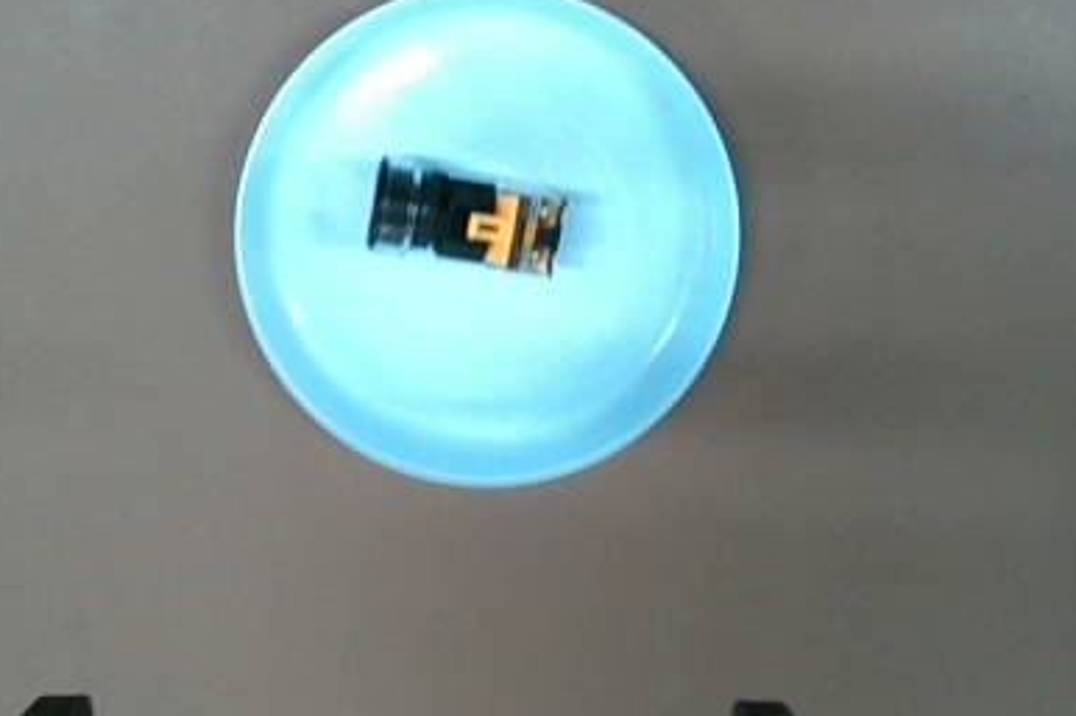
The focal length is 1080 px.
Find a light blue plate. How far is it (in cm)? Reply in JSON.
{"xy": [466, 374], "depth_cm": 42.5}
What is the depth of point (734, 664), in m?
0.458
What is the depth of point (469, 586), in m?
0.454
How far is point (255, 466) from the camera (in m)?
0.444
